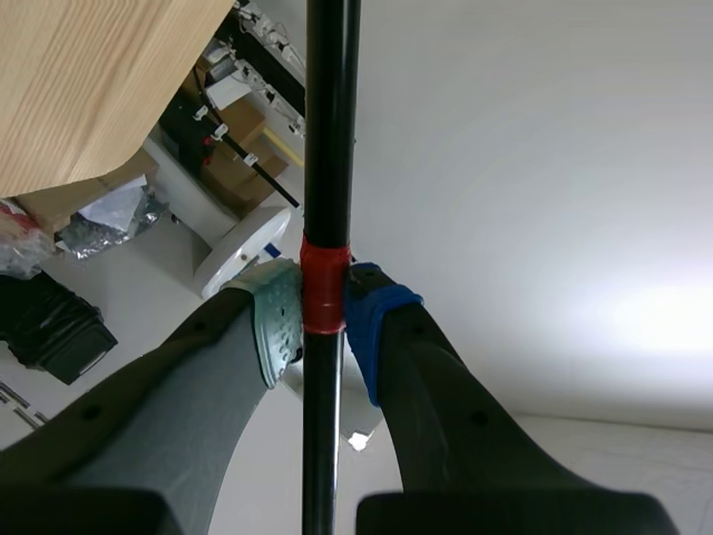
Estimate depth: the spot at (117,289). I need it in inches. The depth is 84.4 in.
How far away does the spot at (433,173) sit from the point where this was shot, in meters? Its depth is about 1.683 m.
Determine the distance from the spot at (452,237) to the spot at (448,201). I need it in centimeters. Somewhere around 20.9 cm.
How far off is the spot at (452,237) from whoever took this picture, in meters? About 1.889 m.
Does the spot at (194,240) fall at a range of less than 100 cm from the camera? No
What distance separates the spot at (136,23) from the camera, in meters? It's roughly 0.296 m from the lens.
